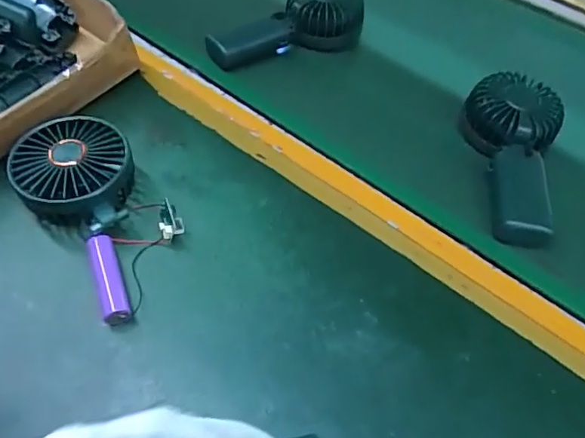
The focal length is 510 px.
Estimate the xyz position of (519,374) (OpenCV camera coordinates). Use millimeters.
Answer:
(155, 106, 350)

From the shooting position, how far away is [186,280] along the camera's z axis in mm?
375

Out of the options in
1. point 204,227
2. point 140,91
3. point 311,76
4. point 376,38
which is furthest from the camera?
point 376,38

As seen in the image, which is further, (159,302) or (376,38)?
(376,38)

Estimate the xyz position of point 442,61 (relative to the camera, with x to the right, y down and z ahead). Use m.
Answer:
(0.188, -0.198, 0.640)

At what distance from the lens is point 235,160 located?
0.444 m

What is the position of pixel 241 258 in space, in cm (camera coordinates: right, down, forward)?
(-3.8, 3.0, 38.3)

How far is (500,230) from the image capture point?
42.2 cm

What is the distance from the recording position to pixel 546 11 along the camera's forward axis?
0.652 m

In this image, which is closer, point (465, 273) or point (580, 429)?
point (580, 429)

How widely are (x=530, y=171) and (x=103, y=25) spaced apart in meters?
0.425

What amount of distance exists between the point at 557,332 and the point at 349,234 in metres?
0.165

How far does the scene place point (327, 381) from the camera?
0.340 m

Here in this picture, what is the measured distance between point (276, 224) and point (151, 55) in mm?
248

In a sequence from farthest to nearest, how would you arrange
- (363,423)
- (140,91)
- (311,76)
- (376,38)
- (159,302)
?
1. (376,38)
2. (311,76)
3. (140,91)
4. (159,302)
5. (363,423)

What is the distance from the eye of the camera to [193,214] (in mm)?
406

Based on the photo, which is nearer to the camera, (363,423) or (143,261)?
(363,423)

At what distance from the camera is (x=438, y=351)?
0.355 meters

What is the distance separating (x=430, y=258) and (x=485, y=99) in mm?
182

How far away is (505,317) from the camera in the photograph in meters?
0.372

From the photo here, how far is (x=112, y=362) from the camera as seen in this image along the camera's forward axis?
33.5 cm

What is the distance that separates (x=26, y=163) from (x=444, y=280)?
324 millimetres

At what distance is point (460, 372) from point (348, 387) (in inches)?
3.08
